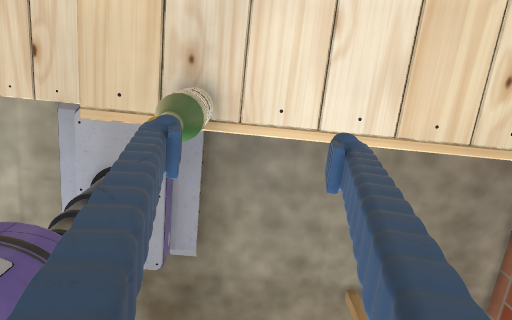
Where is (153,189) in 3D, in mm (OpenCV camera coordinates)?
(-47, 14, 163)

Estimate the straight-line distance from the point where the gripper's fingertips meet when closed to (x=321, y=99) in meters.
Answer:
0.283

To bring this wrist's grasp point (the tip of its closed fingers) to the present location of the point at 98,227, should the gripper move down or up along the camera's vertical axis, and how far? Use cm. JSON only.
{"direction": "down", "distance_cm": 2.8}

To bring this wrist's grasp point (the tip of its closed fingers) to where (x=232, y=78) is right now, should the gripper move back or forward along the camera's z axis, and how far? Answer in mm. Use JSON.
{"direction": "forward", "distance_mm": 236}

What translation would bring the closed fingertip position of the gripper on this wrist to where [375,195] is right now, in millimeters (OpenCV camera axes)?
(59, 24, -130)

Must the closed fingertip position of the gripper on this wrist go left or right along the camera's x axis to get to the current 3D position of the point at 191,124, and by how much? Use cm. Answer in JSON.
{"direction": "left", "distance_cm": 7.2}

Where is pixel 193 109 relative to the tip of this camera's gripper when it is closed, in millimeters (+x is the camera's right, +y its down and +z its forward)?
(-71, -52, 105)

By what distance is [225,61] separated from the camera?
53.3cm

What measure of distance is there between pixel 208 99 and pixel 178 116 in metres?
0.139

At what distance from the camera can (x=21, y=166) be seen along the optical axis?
139.0cm

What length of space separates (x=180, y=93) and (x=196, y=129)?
0.047 metres

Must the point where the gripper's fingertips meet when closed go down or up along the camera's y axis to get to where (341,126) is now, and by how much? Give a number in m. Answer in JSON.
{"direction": "up", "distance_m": 0.047}

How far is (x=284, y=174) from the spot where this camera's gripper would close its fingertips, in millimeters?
1124

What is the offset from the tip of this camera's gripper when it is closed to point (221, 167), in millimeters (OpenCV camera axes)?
(-136, 37, 1104)

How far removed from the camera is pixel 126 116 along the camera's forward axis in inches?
21.70

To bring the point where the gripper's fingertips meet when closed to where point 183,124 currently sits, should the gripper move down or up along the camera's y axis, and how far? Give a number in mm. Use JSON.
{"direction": "up", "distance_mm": 32}

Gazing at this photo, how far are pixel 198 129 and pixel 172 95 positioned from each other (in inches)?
1.95

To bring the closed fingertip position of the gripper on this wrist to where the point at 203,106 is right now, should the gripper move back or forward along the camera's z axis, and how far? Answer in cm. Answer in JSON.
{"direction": "forward", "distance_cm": 14.1}

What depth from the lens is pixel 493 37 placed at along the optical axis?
1.743ft

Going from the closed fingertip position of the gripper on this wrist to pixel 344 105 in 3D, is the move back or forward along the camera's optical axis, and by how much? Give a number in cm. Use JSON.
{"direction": "forward", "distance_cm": 25.0}
